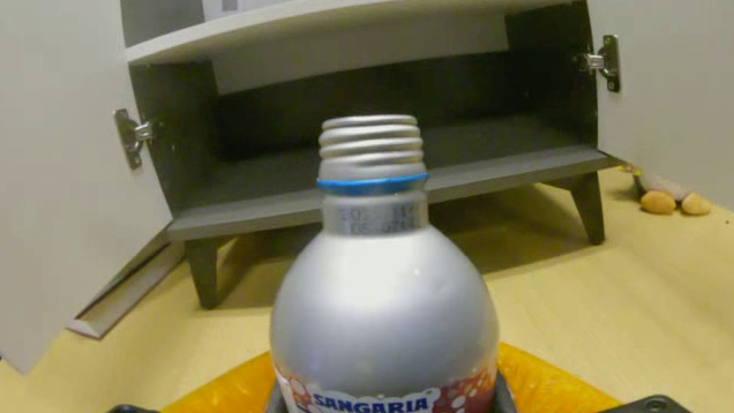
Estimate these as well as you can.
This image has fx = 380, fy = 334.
- What distance separates the spot at pixel (306, 405) from the camera? (in cm) Reply in plain English.
- Estimated at 7.8 centimeters.
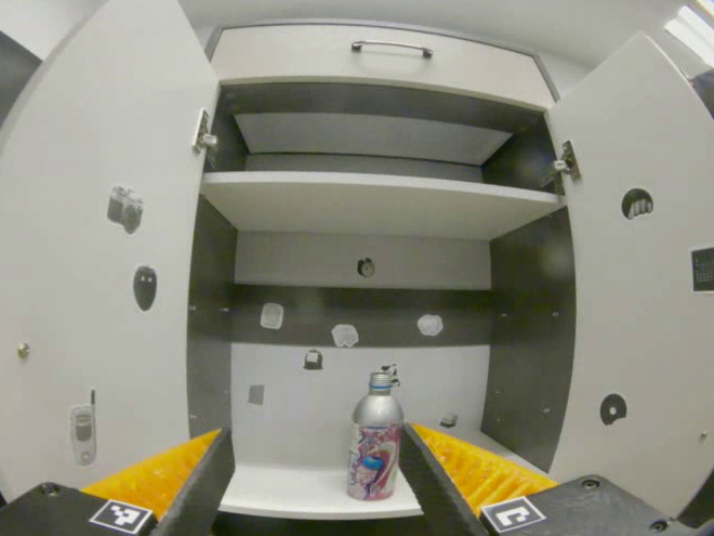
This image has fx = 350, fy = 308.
- What distance separates the spot at pixel (498, 329) from the camera? (in cm) Reply in plain English.
- Estimated at 59.8 centimeters.
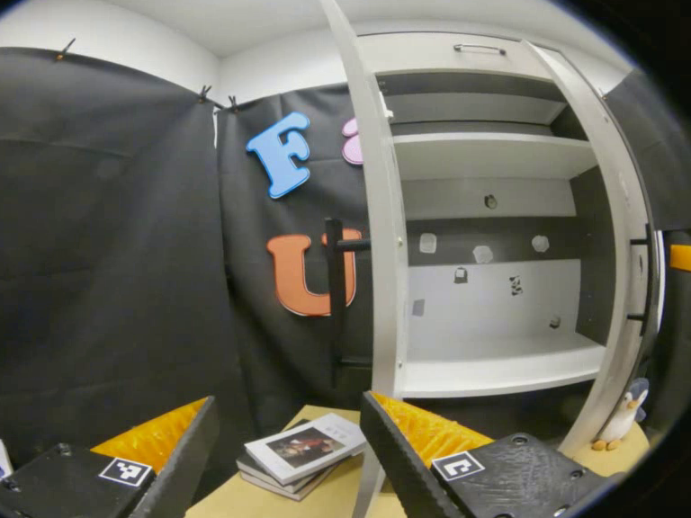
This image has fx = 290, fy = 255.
- What distance separates the spot at pixel (421, 464) from the camera? (in cm) Reply in plain English.
- Estimated at 7.0 centimeters.
